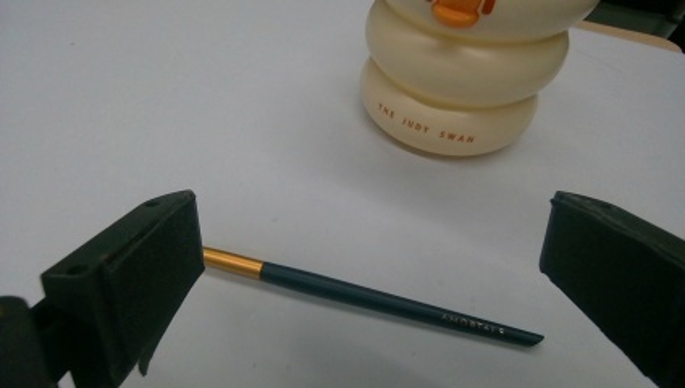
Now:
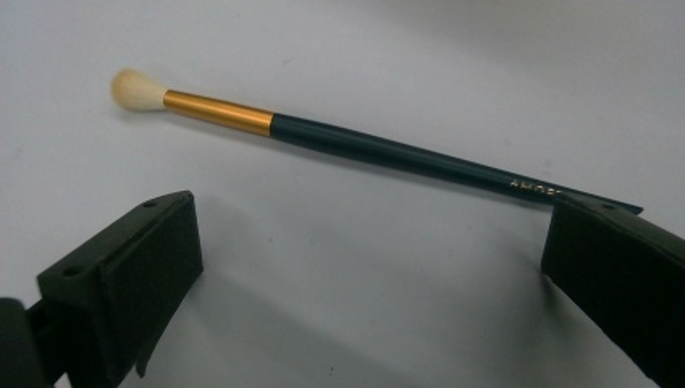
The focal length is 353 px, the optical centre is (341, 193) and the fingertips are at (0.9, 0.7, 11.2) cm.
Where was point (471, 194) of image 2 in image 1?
[414, 325]
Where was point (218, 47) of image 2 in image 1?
[224, 208]
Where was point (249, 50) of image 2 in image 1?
[247, 211]
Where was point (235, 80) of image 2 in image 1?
[235, 233]
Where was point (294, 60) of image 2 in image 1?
[281, 219]
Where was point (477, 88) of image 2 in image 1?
[416, 239]
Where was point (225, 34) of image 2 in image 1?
[230, 199]
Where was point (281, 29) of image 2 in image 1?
[273, 195]
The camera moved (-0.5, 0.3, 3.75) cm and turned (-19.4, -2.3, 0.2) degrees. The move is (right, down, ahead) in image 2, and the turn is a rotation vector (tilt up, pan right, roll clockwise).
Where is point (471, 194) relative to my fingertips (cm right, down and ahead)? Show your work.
Same point in image 1: (414, 325)
Lens distortion: small
Corrected for the turn = (414, 325) rotated by (19.4, 2.3, -0.2) degrees = (424, 200)
Parallax in x = 424 - 471 = -47 px
Pixels from centre = 424 - 341 = 83 px
Depth = (focal length × move right - pixels from centre × move ahead) / parallax = (353 × (-0.5) - 83 × 3.75) / (-47) = (-176.5 - 311.25) / (-47) = -487.75 / (-47) = 10.4 cm
Right of the camera = (x - centre x) × depth / focal length = (471 - 341) × 10.4 / 353 = 3.8 cm
Down from the camera = (y - centre y) × depth / focal length = (194 - 193) × 10.4 / 353 = 0.0 cm
From the fingertips = (right, down, depth) - fingertips = (3.8, 0.0, 10.4) - (0.9, 0.7, 11.2) = (2.9, -0.7, -0.8) cm
Between the fingers? maybe
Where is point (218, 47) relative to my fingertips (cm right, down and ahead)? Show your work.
Same point in image 1: (224, 208)
Lens distortion: small
Corrected for the turn = (224, 208) rotated by (19.4, 2.3, -0.2) degrees = (235, 86)
Parallax in y = 86 - 47 = 39 px
Pixels from centre = 86 - 193 = -107 px
Depth = (focal length × move down - pixels from centre × move ahead) / parallax = (353 × 0.3 - (-107) × 3.75) / 39 = (105.9 - (-401.25)) / 39 = 507.15 / 39 = 13.0 cm
Right of the camera = (x - centre x) × depth / focal length = (218 - 341) × 13.0 / 353 = -4.5 cm
Down from the camera = (y - centre y) × depth / focal length = (47 - 193) × 13.0 / 353 = -5.4 cm
From the fingertips = (right, down, depth) - fingertips = (-4.5, -5.4, 13.0) - (0.9, 0.7, 11.2) = (-5.4, -6.1, 1.8) cm
Between the fingers? no
